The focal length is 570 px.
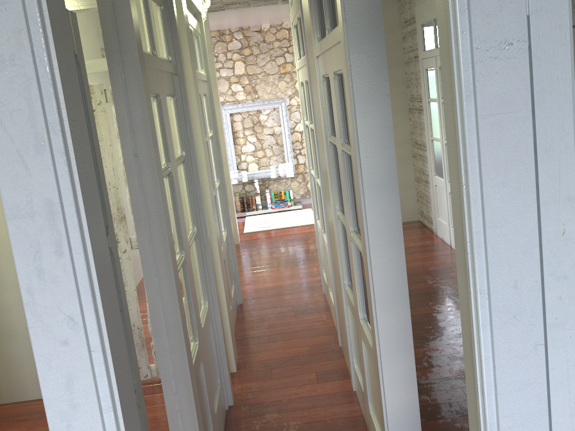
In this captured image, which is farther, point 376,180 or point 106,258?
point 376,180

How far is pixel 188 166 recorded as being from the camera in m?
3.28

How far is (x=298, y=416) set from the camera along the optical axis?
3.47 meters

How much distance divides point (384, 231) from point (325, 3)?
1.16 meters

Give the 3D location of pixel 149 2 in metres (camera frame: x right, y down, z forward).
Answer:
(-0.87, -1.35, 3.54)

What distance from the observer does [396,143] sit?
7393 millimetres

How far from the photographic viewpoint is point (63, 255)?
98cm

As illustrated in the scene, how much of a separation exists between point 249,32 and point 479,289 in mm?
8537

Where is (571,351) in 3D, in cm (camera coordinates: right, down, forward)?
(53, 25, 107)

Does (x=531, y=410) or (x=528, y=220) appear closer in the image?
(x=528, y=220)

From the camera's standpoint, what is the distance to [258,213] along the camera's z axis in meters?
9.18

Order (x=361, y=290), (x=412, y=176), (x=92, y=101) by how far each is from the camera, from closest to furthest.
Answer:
(x=361, y=290), (x=92, y=101), (x=412, y=176)

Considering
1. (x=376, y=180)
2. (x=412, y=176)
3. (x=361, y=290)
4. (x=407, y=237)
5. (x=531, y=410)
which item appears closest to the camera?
(x=531, y=410)

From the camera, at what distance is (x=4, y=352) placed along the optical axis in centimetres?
401

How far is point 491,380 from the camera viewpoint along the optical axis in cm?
108

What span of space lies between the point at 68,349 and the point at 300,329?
3.75 metres

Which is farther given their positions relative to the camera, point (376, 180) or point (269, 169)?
point (269, 169)

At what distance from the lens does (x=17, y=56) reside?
907 mm

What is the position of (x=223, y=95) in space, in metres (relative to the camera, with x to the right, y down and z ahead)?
(-1.04, -1.96, 9.14)

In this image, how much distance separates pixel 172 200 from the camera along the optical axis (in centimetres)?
273

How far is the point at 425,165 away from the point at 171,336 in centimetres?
521

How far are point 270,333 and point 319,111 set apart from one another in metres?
1.99

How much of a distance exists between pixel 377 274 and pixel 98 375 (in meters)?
1.42
